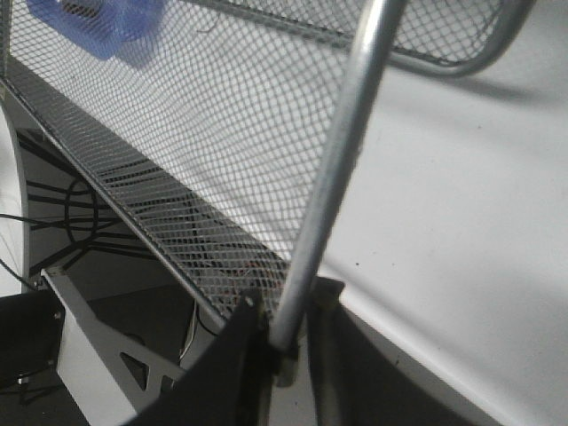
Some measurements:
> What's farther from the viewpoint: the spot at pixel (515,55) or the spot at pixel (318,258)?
I think the spot at pixel (515,55).
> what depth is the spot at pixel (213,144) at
Close to 304 millimeters.
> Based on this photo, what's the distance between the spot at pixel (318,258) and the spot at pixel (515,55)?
About 137 millimeters apart.
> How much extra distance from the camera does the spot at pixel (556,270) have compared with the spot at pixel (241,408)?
It's 98 millimeters deeper.
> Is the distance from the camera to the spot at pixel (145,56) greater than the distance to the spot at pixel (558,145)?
yes
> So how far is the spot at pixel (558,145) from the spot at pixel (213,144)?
About 206 millimeters, straight-line.
